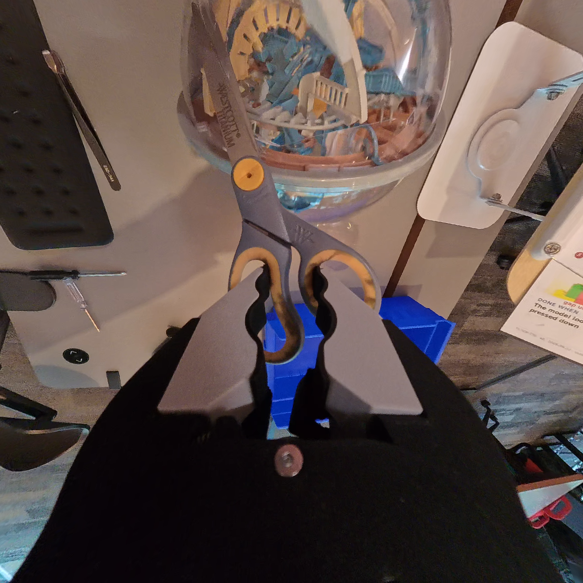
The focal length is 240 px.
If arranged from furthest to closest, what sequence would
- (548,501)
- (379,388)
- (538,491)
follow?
(548,501) > (538,491) > (379,388)

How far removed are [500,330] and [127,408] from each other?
0.374 m

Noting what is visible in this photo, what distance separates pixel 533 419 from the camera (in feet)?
9.313

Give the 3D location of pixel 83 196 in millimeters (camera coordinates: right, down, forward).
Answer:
(-238, -108, 280)

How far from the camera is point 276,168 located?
5.92 inches

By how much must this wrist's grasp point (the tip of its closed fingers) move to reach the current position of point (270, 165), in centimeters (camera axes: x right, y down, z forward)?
(-1.4, -6.4, 0.0)

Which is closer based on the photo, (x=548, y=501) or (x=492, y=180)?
(x=492, y=180)

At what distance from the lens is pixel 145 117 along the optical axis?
266mm

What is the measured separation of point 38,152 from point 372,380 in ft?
1.222

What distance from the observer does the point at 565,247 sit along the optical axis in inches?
9.68

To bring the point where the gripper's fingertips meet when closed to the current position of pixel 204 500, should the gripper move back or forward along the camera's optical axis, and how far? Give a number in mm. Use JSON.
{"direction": "back", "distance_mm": 109}

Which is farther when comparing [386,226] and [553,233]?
[386,226]

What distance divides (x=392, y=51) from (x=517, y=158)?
1.176ft

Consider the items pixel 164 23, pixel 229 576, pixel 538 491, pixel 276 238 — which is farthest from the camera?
pixel 538 491

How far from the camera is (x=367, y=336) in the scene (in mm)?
85

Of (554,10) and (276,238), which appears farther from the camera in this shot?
(554,10)

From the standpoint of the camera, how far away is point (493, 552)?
0.039 metres

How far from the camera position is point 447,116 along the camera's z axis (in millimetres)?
322

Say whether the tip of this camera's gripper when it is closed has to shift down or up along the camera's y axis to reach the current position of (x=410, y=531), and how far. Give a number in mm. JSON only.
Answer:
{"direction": "down", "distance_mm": 55}

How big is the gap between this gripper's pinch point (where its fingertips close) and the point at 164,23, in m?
0.282

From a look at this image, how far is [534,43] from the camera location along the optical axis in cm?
29.6

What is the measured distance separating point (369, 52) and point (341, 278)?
1.008ft

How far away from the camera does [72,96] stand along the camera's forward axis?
24.2 centimetres

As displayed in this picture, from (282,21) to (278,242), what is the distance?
11.6 centimetres

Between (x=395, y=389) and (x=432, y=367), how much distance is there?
1.6 cm

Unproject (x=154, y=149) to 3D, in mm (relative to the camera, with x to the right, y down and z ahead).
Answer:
(-158, -164, 282)

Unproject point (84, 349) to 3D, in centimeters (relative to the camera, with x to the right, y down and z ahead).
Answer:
(-33.6, 9.4, 39.8)
